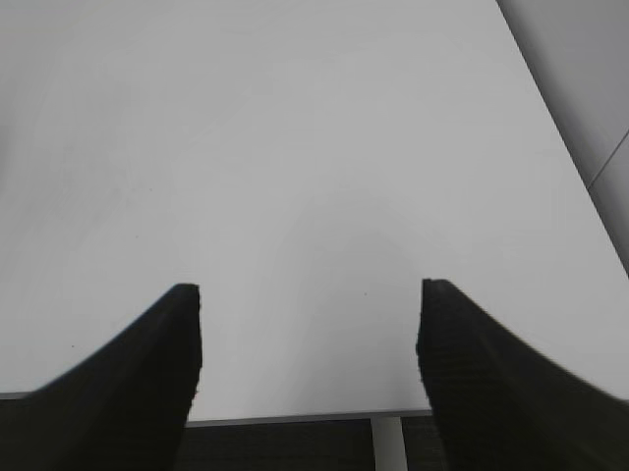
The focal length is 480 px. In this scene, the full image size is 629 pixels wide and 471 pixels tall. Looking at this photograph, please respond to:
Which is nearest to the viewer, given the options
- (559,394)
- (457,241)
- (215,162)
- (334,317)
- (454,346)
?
(559,394)

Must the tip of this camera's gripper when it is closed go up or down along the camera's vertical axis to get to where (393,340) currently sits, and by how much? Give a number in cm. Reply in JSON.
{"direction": "down", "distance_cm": 6.2}

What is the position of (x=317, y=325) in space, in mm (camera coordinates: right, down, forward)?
(1, 78, 351)

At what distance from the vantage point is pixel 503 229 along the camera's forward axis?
395 millimetres

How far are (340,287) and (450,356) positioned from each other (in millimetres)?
270

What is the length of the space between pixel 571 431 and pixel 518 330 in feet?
1.014

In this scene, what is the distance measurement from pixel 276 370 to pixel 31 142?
328 mm

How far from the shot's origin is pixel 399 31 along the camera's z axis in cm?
55.0

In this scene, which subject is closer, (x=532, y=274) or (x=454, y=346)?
(x=454, y=346)

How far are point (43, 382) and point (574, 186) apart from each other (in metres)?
0.441

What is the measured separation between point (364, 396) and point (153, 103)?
35.1 centimetres

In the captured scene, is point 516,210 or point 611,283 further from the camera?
point 516,210

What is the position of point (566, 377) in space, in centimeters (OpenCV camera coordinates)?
(4.0, 2.6, 7.8)

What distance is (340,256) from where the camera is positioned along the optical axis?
384mm

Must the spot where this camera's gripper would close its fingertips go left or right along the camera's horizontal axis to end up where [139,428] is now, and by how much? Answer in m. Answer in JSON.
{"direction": "left", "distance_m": 0.029}

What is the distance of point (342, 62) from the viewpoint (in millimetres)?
522

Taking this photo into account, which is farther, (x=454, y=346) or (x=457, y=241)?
(x=457, y=241)

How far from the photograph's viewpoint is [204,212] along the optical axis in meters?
0.412

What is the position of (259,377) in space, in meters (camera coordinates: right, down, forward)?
(-0.039, 0.109, 0.331)

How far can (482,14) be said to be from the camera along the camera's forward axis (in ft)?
1.854

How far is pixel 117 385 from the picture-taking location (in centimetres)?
7.6

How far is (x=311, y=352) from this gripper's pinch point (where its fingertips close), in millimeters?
229

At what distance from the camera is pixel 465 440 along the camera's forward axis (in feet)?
0.304

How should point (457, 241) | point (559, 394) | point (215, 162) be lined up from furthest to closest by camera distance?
point (215, 162)
point (457, 241)
point (559, 394)

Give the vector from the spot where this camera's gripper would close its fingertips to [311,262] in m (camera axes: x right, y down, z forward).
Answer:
(-0.003, 0.010, 0.260)

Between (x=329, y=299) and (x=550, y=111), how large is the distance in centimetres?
36.1

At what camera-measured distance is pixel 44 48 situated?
0.547 metres
